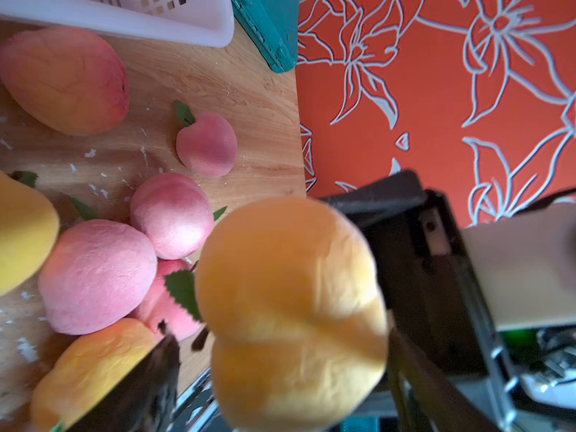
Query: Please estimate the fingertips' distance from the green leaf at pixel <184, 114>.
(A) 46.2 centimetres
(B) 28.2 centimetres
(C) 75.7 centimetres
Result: B
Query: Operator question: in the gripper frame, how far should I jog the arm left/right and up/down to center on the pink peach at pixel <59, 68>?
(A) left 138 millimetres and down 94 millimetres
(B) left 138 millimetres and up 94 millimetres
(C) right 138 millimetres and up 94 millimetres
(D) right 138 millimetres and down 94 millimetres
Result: B
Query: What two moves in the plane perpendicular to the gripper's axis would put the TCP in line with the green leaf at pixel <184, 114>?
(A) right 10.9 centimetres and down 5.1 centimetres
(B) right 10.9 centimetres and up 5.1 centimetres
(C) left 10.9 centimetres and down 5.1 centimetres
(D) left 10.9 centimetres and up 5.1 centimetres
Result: D
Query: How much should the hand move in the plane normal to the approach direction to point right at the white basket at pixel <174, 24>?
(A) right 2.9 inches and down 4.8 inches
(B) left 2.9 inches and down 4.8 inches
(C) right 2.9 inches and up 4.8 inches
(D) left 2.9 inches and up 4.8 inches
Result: D
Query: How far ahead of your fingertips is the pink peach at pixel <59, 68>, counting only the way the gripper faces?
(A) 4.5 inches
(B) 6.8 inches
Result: A
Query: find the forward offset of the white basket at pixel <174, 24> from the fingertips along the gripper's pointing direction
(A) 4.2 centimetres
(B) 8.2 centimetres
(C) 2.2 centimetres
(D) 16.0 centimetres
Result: D
